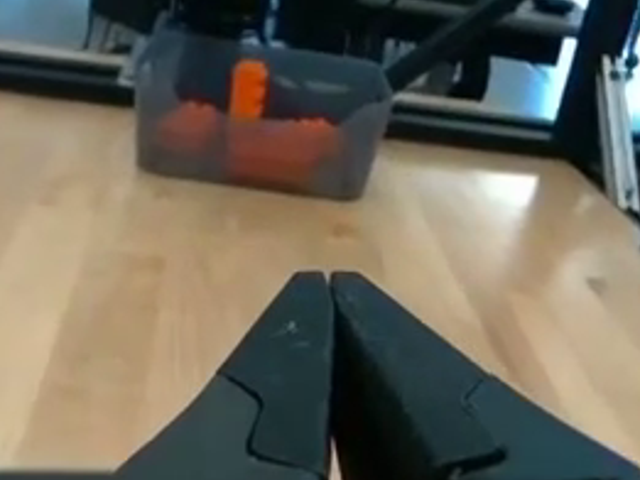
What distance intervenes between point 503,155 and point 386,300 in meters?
0.705

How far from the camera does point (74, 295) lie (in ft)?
1.403

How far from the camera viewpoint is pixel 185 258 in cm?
48.7

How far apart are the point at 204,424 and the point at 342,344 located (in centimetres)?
2.4

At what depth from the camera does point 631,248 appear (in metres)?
0.621

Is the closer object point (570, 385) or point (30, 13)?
point (570, 385)

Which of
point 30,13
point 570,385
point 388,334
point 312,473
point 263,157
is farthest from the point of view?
point 30,13

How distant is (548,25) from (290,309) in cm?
113.1

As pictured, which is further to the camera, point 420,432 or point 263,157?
point 263,157

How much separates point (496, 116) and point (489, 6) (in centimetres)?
13.9

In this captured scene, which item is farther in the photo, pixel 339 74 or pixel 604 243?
pixel 339 74

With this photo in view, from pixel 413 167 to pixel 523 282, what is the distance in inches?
7.86

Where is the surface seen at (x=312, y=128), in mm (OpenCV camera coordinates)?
(-6, -82, 580)

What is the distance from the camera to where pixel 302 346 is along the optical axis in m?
0.083

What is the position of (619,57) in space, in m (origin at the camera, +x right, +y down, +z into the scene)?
(0.275, -0.170, 0.750)

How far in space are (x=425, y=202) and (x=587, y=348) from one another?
19.6cm

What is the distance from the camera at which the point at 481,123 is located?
2.649ft

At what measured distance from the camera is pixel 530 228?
62.2cm

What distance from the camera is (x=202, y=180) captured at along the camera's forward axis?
0.595m

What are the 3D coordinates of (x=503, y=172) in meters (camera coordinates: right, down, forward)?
(0.165, -0.062, 0.733)

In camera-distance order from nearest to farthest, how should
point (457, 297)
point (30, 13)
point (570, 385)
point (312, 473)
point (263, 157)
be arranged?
point (312, 473) → point (570, 385) → point (457, 297) → point (263, 157) → point (30, 13)

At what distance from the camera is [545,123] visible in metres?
0.828

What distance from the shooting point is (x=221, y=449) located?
0.206ft
